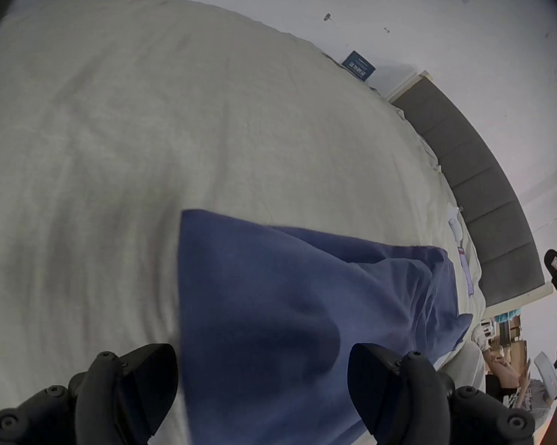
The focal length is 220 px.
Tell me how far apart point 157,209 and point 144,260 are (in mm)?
31

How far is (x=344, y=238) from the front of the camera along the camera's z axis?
19.3 cm

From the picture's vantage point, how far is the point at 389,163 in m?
0.394

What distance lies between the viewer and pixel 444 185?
2.245 ft

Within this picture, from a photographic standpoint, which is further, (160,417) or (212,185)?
(212,185)

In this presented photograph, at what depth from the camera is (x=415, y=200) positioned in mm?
408

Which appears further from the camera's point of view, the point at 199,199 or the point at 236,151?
the point at 236,151

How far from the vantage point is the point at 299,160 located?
0.214 m

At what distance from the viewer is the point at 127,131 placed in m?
0.120

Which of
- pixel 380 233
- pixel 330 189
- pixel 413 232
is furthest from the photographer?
pixel 413 232

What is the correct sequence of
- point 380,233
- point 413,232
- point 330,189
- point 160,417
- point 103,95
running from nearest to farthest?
1. point 160,417
2. point 103,95
3. point 330,189
4. point 380,233
5. point 413,232

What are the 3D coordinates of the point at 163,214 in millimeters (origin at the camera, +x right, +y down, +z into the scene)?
(-66, -6, 113)

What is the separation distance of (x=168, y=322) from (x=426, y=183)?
677mm

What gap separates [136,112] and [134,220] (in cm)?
9.6

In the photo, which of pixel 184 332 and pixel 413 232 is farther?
pixel 413 232

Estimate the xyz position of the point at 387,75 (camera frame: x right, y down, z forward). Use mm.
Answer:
(615, -846, 950)

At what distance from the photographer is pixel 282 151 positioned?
204mm

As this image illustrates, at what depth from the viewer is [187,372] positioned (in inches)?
3.39

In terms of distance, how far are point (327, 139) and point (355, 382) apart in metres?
0.270

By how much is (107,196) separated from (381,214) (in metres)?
0.299

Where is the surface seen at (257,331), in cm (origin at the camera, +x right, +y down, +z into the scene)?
(-1.2, 6.1, 11.0)

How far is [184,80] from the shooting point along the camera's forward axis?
0.177 m

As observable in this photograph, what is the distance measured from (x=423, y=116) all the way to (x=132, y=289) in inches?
48.65
